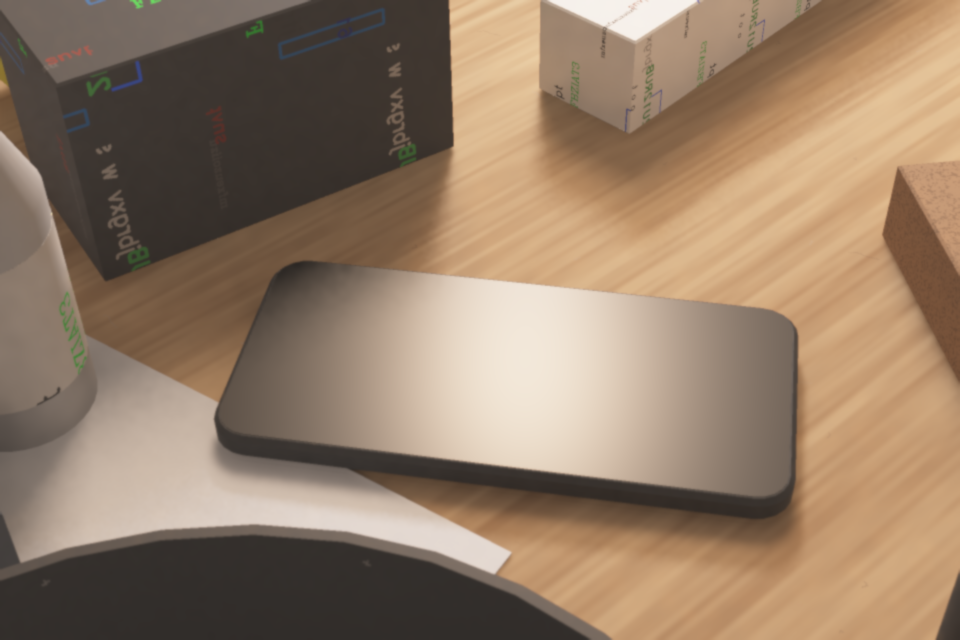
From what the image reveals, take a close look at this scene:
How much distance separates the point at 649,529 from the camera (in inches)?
14.90

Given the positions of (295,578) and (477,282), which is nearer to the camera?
(295,578)

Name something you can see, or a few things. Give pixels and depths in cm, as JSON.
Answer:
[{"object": "phone", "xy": [520, 388], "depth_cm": 40.4}]

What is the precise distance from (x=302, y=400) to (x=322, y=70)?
4.41 inches

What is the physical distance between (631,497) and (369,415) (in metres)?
0.075

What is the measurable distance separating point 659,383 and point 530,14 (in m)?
0.215

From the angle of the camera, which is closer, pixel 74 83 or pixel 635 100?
pixel 74 83

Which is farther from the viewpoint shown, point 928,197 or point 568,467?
point 928,197

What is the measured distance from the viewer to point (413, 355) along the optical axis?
41.5cm

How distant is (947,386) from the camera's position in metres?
0.415

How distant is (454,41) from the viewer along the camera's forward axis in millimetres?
554

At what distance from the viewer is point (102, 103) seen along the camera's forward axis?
415mm

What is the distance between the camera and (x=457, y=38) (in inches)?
21.86

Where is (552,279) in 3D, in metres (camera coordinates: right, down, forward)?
(0.023, -0.013, 0.452)

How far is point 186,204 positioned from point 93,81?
0.186ft

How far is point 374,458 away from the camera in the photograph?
388 millimetres

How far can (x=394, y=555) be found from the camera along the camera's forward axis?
317mm

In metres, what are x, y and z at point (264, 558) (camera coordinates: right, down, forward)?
(-0.048, 0.053, 0.322)
